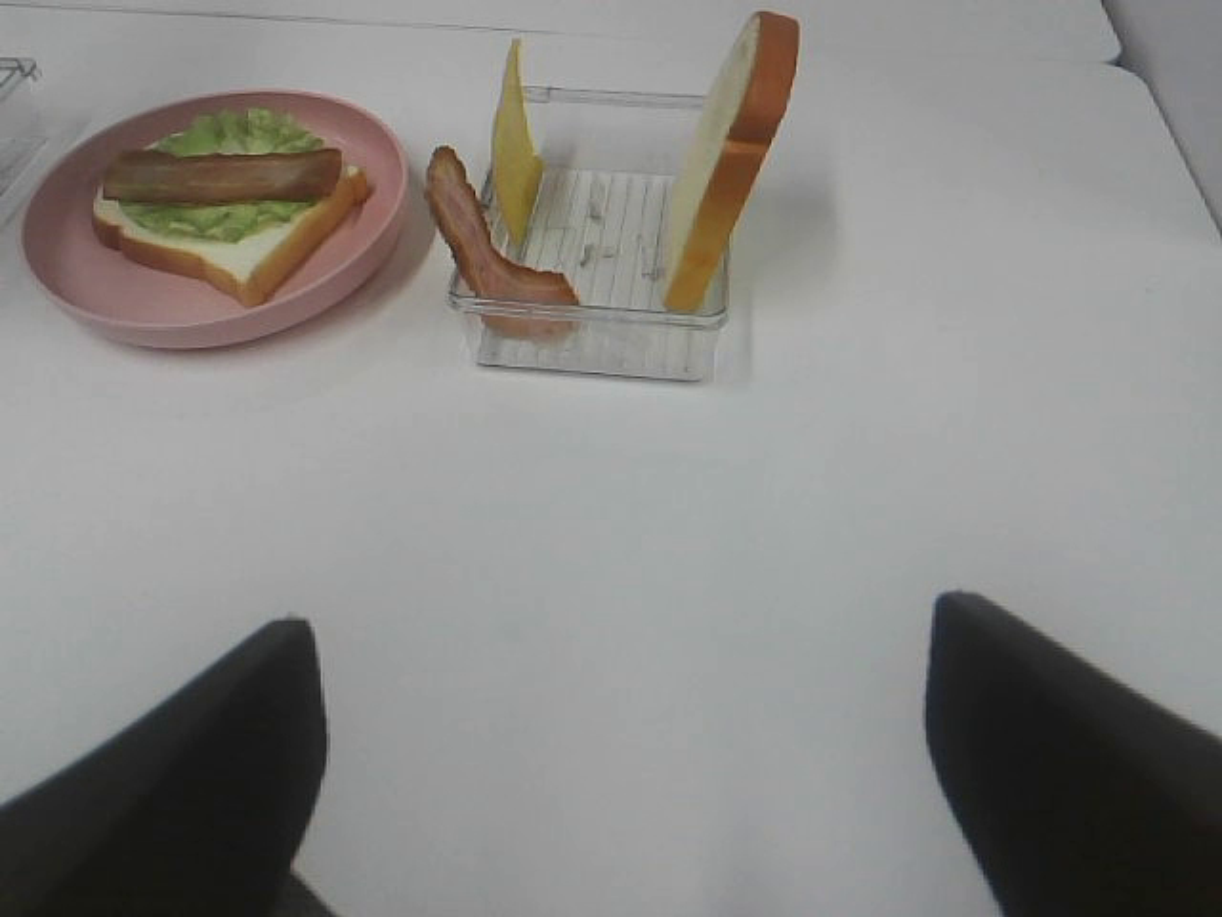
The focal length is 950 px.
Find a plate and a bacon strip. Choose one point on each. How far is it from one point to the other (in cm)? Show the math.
Plate: at (134, 304), depth ≈ 51.2 cm
Bacon strip: at (149, 176), depth ≈ 53.5 cm
Gap across the image ≈ 7.4 cm
Depth gap = 53.5 - 51.2 = 2.3 cm
Straight-line distance = √(gap across the image² + depth gap²) = √(7.4² + 2.3²) = 7.7 cm
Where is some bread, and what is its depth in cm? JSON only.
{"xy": [749, 96], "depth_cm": 41.8}
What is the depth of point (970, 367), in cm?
48.5
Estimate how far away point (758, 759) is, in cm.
35.7
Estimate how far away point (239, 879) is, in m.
0.095
